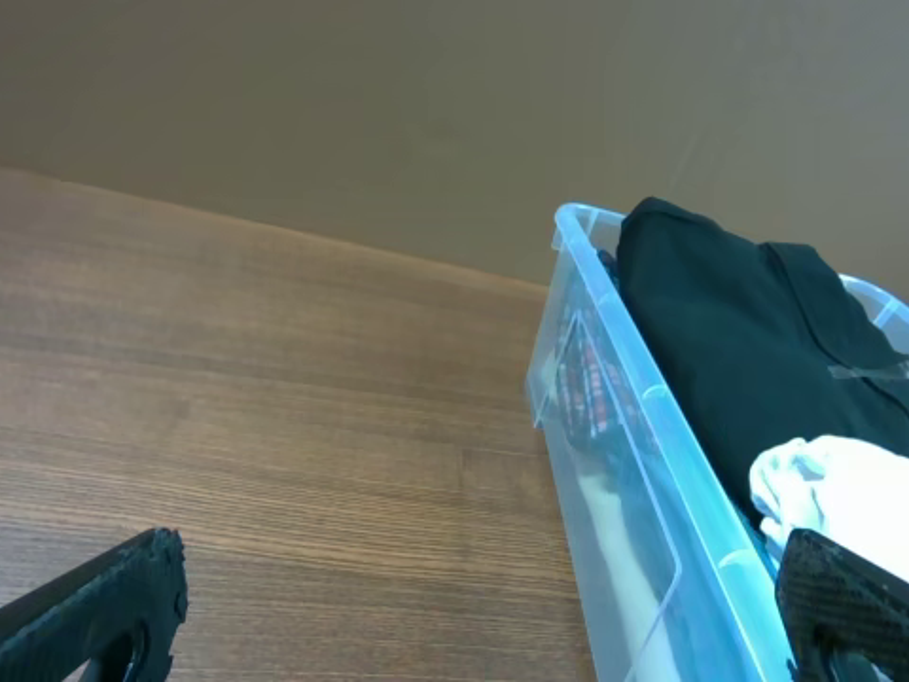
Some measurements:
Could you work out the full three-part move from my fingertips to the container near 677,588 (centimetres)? right 6.6, down 9.7, forward 8.2
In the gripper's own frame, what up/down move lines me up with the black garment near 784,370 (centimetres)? down 8.7
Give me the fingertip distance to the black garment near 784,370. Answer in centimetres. 28.7
